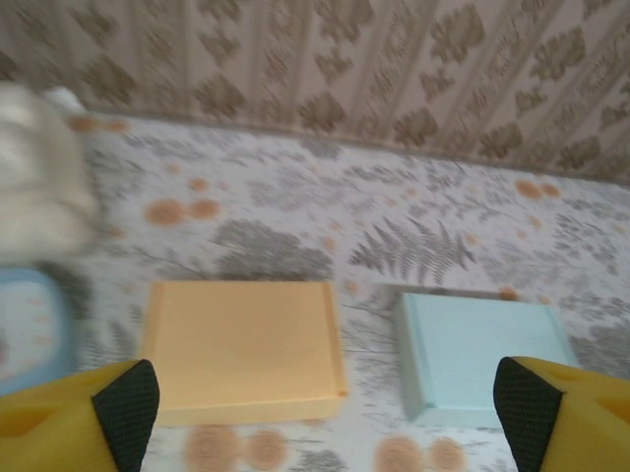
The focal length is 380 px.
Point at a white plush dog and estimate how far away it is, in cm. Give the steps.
Location: (49, 204)
Edges: (50, 102), (50, 260)
Span in the image = 260 - 102 = 158 px
Real span ≈ 13.5 cm
Distance = focal length * real span / span in the image = 380 * 13.5 / 158 = 32.5 cm
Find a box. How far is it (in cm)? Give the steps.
Location: (239, 351)
Edges: (142, 354), (340, 348)
Span in the image = sqrt((340 - 142)^2 + (354 - 348)^2) = 198 px
Real span ≈ 14.9 cm
Distance = focal length * real span / span in the image = 380 * 14.9 / 198 = 28.6 cm
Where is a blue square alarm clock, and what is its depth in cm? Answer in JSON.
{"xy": [35, 324], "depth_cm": 27.9}
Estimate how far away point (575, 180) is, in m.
0.603
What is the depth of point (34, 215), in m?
0.292
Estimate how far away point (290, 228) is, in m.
0.430
